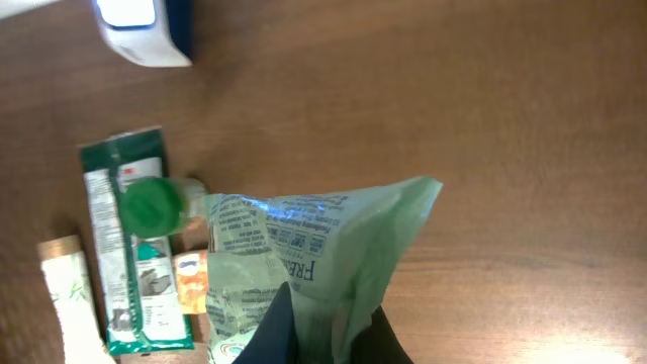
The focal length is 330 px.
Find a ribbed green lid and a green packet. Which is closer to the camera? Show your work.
Ribbed green lid: at (152, 200), depth ≈ 35.1 cm
Green packet: at (149, 328), depth ≈ 43.4 cm
Compare the depths: 35.1 < 43.4
Closer: ribbed green lid
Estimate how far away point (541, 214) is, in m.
0.33
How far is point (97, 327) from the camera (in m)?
0.46
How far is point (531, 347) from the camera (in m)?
0.33
